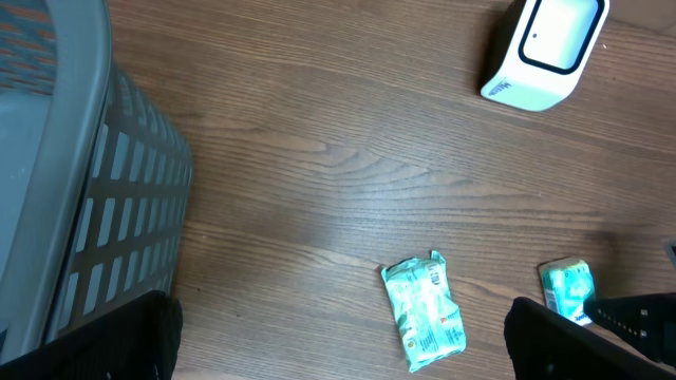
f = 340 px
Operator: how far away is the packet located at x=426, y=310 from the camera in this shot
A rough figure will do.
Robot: around 39 centimetres
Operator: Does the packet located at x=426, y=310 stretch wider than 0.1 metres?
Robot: no
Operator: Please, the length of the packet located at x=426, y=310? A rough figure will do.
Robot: around 11 centimetres
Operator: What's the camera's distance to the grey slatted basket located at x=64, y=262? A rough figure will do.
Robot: around 14 centimetres
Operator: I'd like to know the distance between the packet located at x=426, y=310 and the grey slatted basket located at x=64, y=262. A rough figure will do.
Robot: around 34 centimetres
